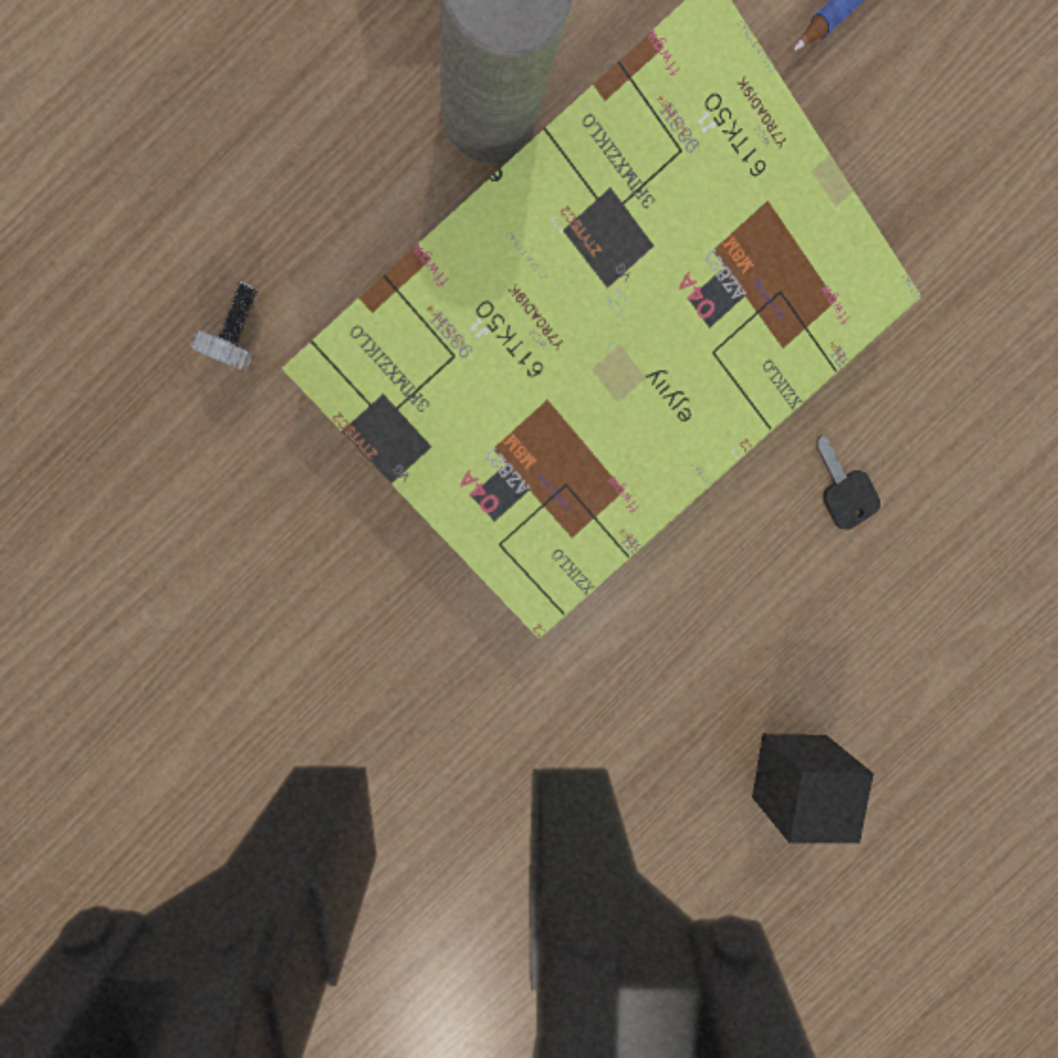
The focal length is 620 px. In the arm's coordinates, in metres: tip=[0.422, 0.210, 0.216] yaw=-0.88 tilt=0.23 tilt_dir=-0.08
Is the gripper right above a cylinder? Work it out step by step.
Cylinder: pixel (495, 70)
Spot straight below the gripper: (447, 567)
Gap right in the picture ≈ 0.017 m
Gap up in the picture ≈ 0.152 m
Picture right, in the arm's axes = (cos(yaw), sin(yaw)) = (cos(-0.88), sin(-0.88)) = (0.637, -0.771)
Picture up, in the arm's axes = (-sin(yaw), cos(yaw)) = (0.771, 0.637)
Move = gap right × picture right + gap up × picture up = 0.017 × (0.637, -0.771) + 0.152 × (0.771, 0.637) = (0.128, 0.084) m
New position = tip + move = (0.422, 0.210) + (0.128, 0.084) = (0.550, 0.294) m
Length of the move = √(0.128² + 0.084²) = 0.153 m
Lined up (within 0.02 m)? 0.153 ≥ 0.02, so no
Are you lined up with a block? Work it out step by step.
Block: pixel (811, 788)
Spot straight below the gripper: (447, 567)
Gap right in the picture ≈ 0.146 m
Gap up in the picture ≈ -0.091 m
Picture right, in the arm's axes = (cos(yaw), sin(yaw)) = (cos(-0.88), sin(-0.88)) = (0.637, -0.771)
Picture up, in the arm's axes = (-sin(yaw), cos(yaw)) = (0.771, 0.637)
Move = gap right × picture right + gap up × picture up = 0.146 × (0.637, -0.771) + (-0.091) × (0.771, 0.637) = (0.023, -0.171) m
New position = tip + move = (0.422, 0.210) + (0.023, -0.171) = (0.445, 0.039) m
Length of the move = √(0.023² + (-0.171)²) = 0.173 m
Lined up (within 0.02 m)? 0.173 ≥ 0.02, so no
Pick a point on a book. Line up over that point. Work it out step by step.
Book: pixel (611, 316)
Spot straight below the gripper: (447, 567)
Gap right in the picture ≈ 0.060 m
Gap up in the picture ≈ 0.096 m
Picture right, in the arm's axes = (cos(yaw), sin(yaw)) = (cos(-0.88), sin(-0.88)) = (0.637, -0.771)
Picture up, in the arm's axes = (-sin(yaw), cos(yaw)) = (0.771, 0.637)
Move = gap right × picture right + gap up × picture up = 0.060 × (0.637, -0.771) + 0.096 × (0.771, 0.637) = (0.112, 0.015) m
New position = tip + move = (0.422, 0.210) + (0.112, 0.015) = (0.534, 0.225) m
Length of the move = √(0.112² + 0.015²) = 0.113 m
Lined up already (within 0.02 m)? 0.113 ≥ 0.02, so no
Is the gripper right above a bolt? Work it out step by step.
Bolt: pixel (229, 331)
Spot straight below the gripper: (447, 567)
Gap right in the picture ≈ -0.073 m
Gap up in the picture ≈ 0.089 m
Picture right, in the arm's axes = (cos(yaw), sin(yaw)) = (cos(-0.88), sin(-0.88)) = (0.637, -0.771)
Picture up, in the arm's axes = (-sin(yaw), cos(yaw)) = (0.771, 0.637)
Move = gap right × picture right + gap up × picture up = -0.073 × (0.637, -0.771) + 0.089 × (0.771, 0.637) = (0.022, 0.113) m
New position = tip + move = (0.422, 0.210) + (0.022, 0.113) = (0.444, 0.323) m
Length of the move = √(0.022² + 0.113²) = 0.115 m
Lined up (within 0.02 m)? 0.115 ≥ 0.02, so no
